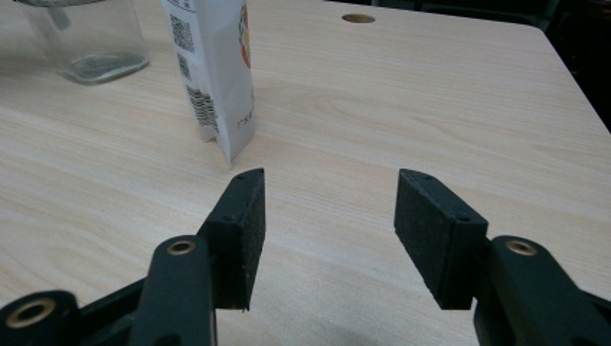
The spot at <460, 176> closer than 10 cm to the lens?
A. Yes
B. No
B
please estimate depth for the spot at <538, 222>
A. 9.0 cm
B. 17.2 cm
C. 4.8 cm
B
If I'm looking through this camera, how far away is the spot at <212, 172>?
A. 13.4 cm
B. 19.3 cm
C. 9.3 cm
B
